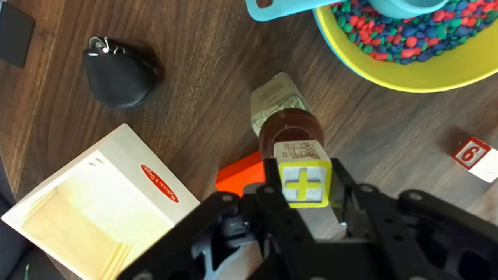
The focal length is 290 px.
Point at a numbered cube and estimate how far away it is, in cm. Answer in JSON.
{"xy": [477, 158], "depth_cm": 29.2}
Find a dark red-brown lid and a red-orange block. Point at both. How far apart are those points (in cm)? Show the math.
Dark red-brown lid: pixel (288, 126), depth ~ 18.2 cm
Red-orange block: pixel (241, 174), depth ~ 29.0 cm
Gap across the image ~ 5.4 cm
Depth gap = 29.0 - 18.2 = 10.8 cm
Straight-line distance = sqrt(gap across the image**2 + depth gap**2) = sqrt(5.4**2 + 10.8**2) = 12.1 cm
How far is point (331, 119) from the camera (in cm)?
29.6
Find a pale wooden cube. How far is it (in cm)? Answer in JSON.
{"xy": [302, 182], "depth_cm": 15.2}
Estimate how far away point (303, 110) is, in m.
0.192
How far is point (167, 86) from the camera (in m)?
0.281
